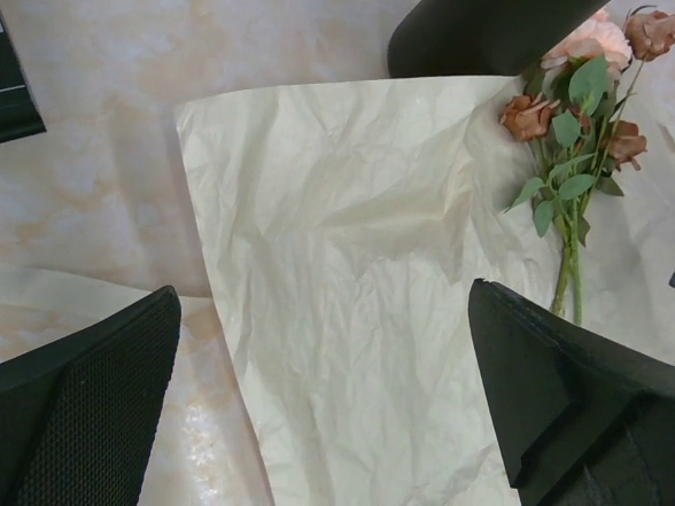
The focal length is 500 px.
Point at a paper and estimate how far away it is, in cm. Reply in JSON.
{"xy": [354, 178], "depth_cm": 33.6}
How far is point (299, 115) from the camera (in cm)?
30.0
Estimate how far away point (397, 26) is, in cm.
41.5
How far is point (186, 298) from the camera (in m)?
0.333
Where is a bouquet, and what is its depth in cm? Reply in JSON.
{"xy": [564, 116], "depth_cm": 42.2}
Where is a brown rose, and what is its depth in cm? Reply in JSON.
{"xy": [656, 29], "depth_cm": 46.7}
